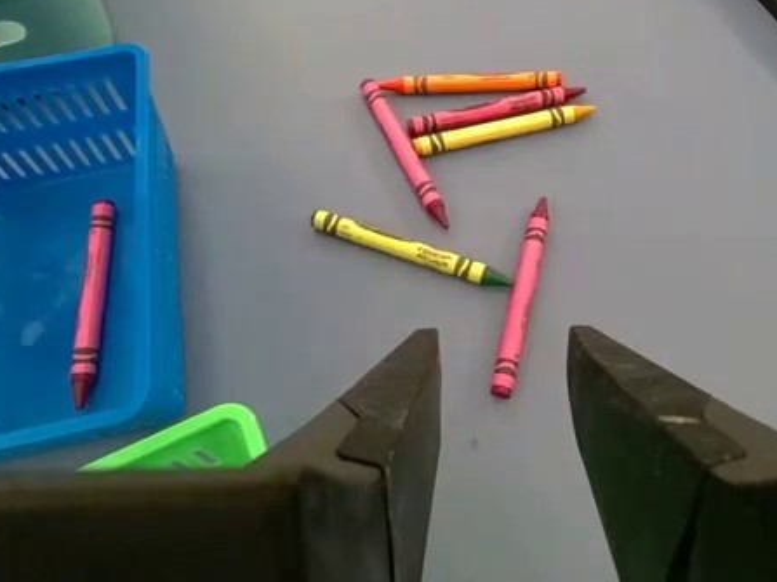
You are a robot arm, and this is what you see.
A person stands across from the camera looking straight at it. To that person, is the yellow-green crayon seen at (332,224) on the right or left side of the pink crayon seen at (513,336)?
right

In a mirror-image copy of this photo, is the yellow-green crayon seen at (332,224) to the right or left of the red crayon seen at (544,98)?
right

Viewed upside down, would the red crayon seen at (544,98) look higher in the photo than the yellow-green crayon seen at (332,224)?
no

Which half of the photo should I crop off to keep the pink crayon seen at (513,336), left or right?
left

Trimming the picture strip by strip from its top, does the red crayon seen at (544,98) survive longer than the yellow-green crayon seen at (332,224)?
no

